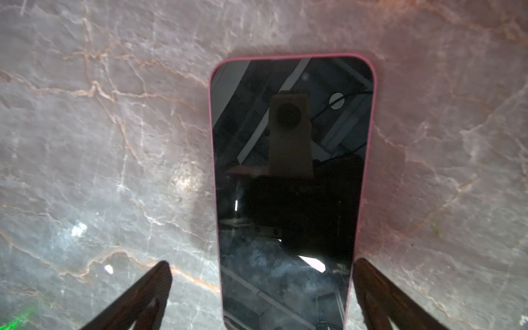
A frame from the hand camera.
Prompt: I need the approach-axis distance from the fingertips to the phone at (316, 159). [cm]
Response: 1.7 cm

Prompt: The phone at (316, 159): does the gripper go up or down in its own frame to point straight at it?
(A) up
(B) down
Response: (A)

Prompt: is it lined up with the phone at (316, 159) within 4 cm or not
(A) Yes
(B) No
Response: (B)

